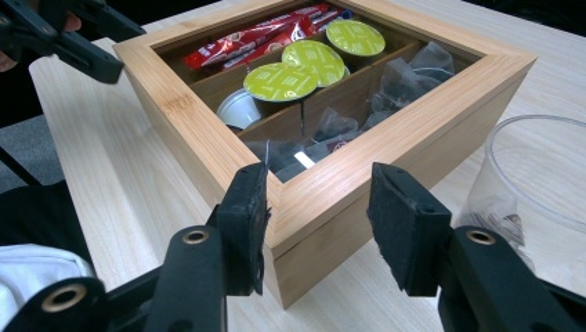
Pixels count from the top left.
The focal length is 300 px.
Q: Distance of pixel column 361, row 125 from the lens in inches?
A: Seen from the camera, pixel column 361, row 125 lies at a depth of 10.4 inches.
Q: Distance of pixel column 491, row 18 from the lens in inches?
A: Seen from the camera, pixel column 491, row 18 lies at a depth of 17.4 inches.
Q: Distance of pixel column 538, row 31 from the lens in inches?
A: Seen from the camera, pixel column 538, row 31 lies at a depth of 16.2 inches.
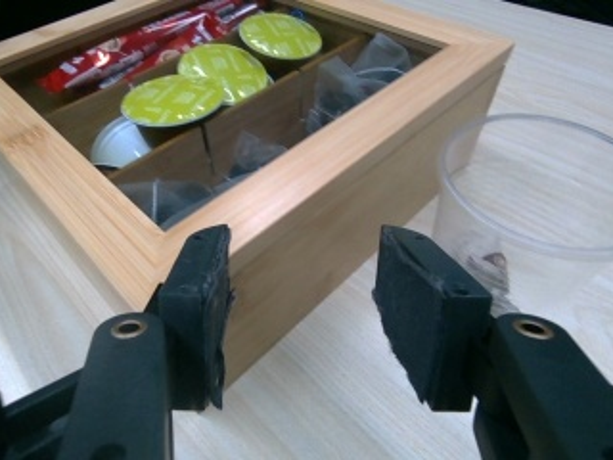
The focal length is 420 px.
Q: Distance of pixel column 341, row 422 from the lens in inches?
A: Seen from the camera, pixel column 341, row 422 lies at a depth of 7.2 inches.
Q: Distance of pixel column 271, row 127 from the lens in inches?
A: Seen from the camera, pixel column 271, row 127 lies at a depth of 9.3 inches.
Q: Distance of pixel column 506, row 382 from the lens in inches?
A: Seen from the camera, pixel column 506, row 382 lies at a depth of 2.5 inches.
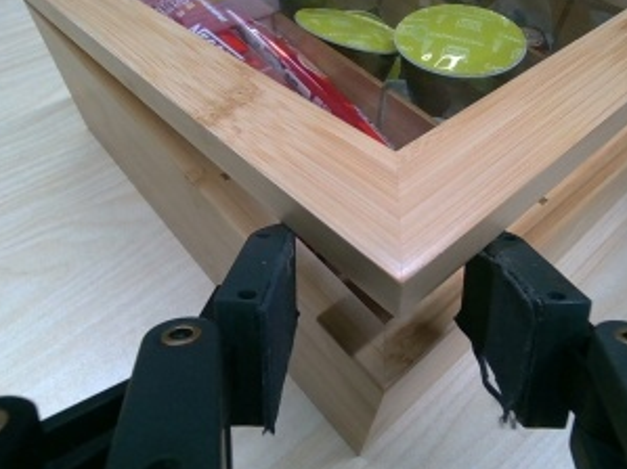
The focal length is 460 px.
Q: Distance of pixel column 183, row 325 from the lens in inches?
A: Seen from the camera, pixel column 183, row 325 lies at a depth of 2.8 inches.
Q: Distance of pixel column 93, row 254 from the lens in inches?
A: Seen from the camera, pixel column 93, row 254 lies at a depth of 8.5 inches.
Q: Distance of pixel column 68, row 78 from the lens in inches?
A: Seen from the camera, pixel column 68, row 78 lies at a depth of 9.1 inches.
